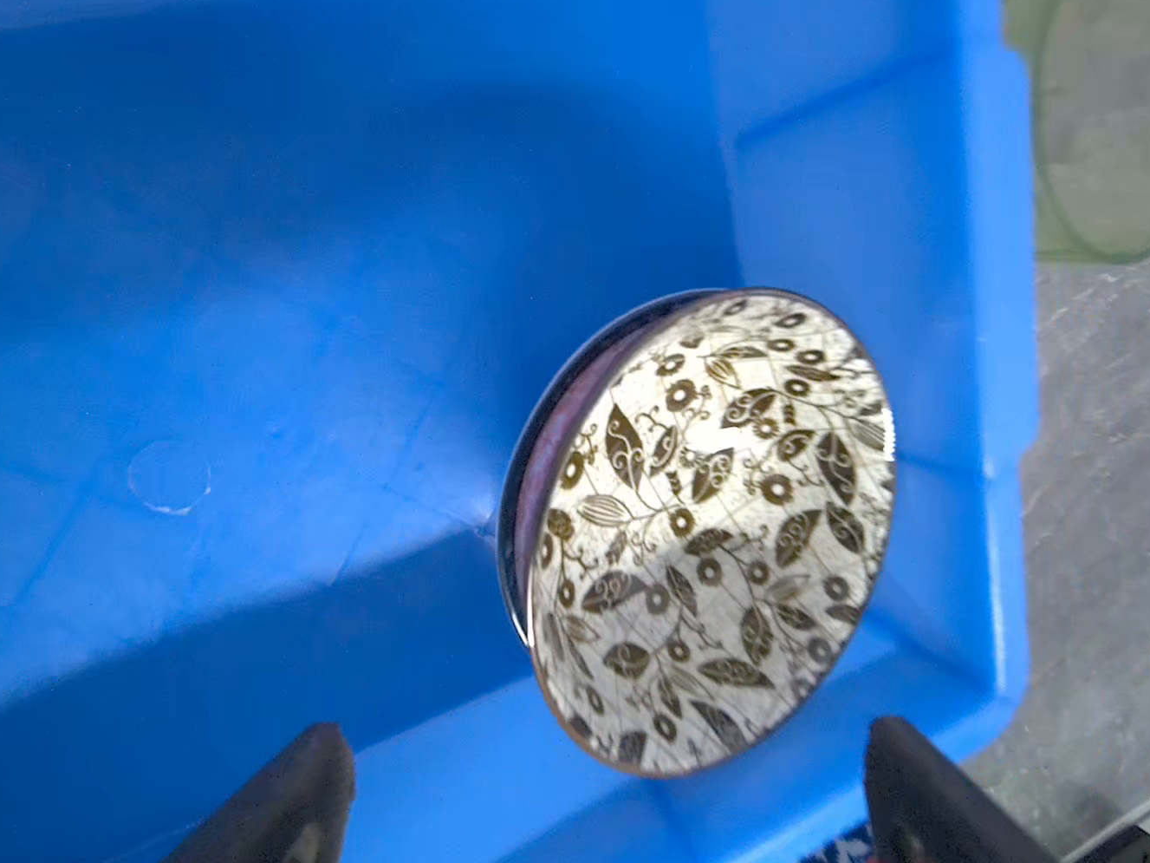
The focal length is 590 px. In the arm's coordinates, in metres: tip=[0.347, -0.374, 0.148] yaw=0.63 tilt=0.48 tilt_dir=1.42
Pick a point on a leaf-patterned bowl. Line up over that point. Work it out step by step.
Leaf-patterned bowl: pixel (707, 533)
Going straight down, the gripper lands at: (534, 652)
Error right in the image ≈ 0.074 m
Error up in the image ≈ 0.002 m
Image right, in the arm's axes = (cos(yaw), sin(yaw)) = (cos(0.63), sin(0.63)) = (0.808, 0.589)
Image up, in the arm's axes = (-sin(yaw), cos(yaw)) = (-0.589, 0.808)
Move = error right × image right + error up × image up = 0.074 × (0.808, 0.589) + 0.002 × (-0.589, 0.808) = (0.059, 0.045) m
Target = tip + move = (0.347, -0.374) + (0.059, 0.045) = (0.406, -0.329) m
Distance to move = √(0.059² + 0.045²) = 0.074 m
Already lined up (within 0.02 m)? 0.074 ≥ 0.02, so no
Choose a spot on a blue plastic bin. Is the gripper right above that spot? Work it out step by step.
Blue plastic bin: pixel (113, 273)
Going straight down, the gripper lands at: (534, 652)
Error right in the image ≈ -0.096 m
Error up in the image ≈ 0.081 m
Image right, in the arm's axes = (cos(yaw), sin(yaw)) = (cos(0.63), sin(0.63)) = (0.808, 0.589)
Image up, in the arm's axes = (-sin(yaw), cos(yaw)) = (-0.589, 0.808)
Move = error right × image right + error up × image up = -0.096 × (0.808, 0.589) + 0.081 × (-0.589, 0.808) = (-0.125, 0.009) m
Target = tip + move = (0.347, -0.374) + (-0.125, 0.009) = (0.222, -0.365) m
Distance to move = √((-0.125)² + 0.009²) = 0.125 m
Lined up (within 0.02 m)? 0.125 ≥ 0.02, so no
